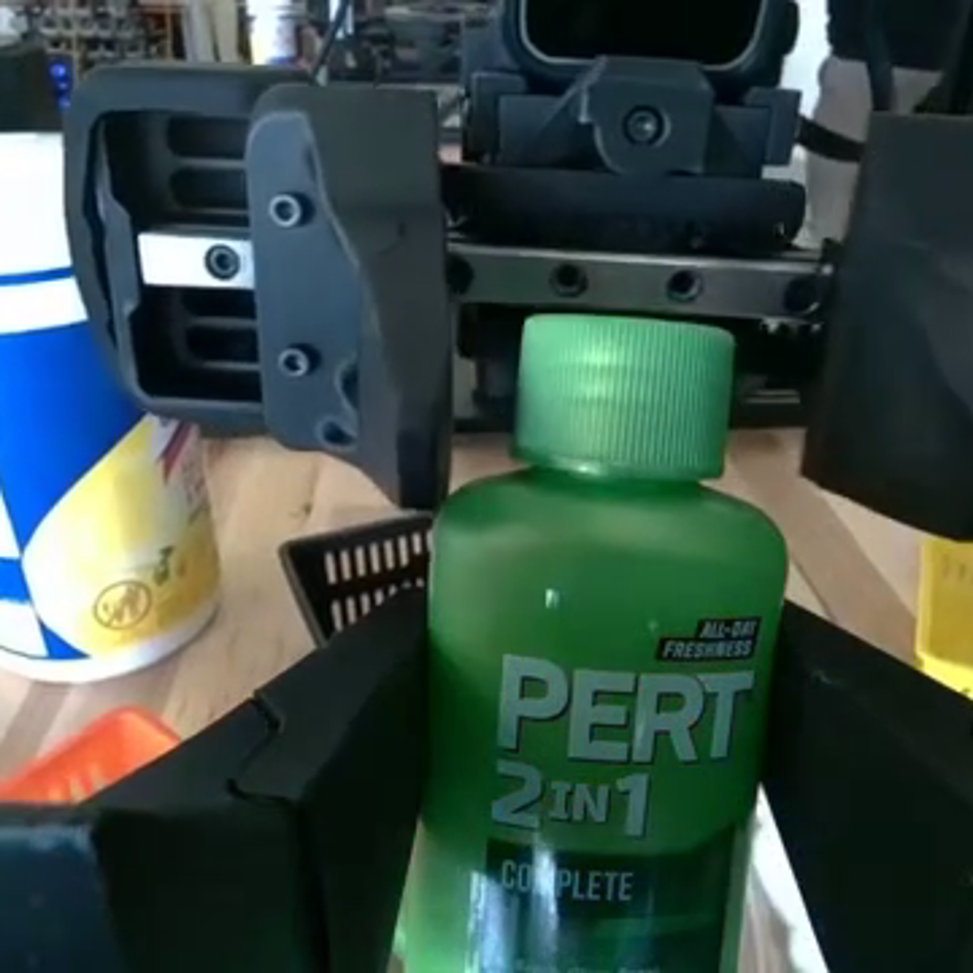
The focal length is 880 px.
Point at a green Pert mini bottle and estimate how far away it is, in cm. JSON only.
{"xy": [606, 568], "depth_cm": 8.6}
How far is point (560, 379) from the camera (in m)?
0.094
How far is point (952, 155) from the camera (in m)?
0.130
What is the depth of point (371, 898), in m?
0.078
